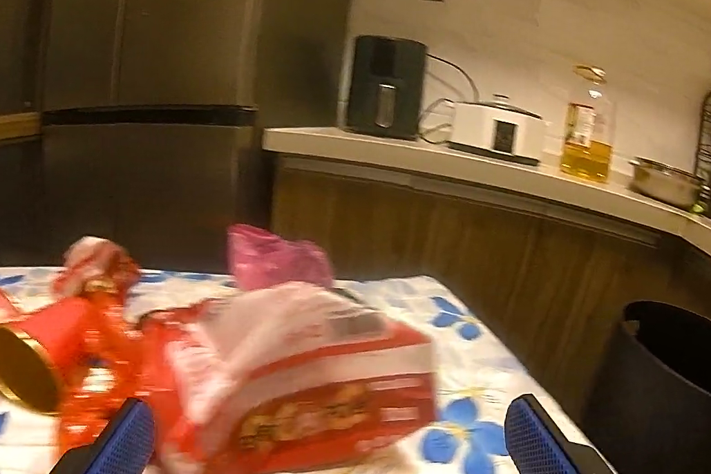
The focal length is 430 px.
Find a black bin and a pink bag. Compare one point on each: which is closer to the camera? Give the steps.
Black bin: pixel (675, 412), depth ~ 25.0 cm
Pink bag: pixel (264, 260), depth ~ 40.3 cm
Comparison: 25.0 < 40.3
Answer: black bin
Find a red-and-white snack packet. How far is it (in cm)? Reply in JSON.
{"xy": [287, 375], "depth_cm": 22.2}
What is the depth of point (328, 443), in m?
0.241
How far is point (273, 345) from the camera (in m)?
0.212
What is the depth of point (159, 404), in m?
0.185
